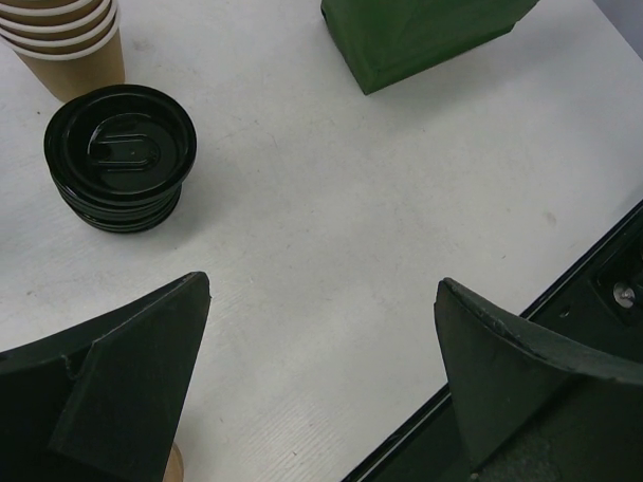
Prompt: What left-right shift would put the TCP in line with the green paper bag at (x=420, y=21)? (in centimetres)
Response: right by 7.6

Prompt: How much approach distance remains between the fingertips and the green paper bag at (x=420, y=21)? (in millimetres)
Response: 294

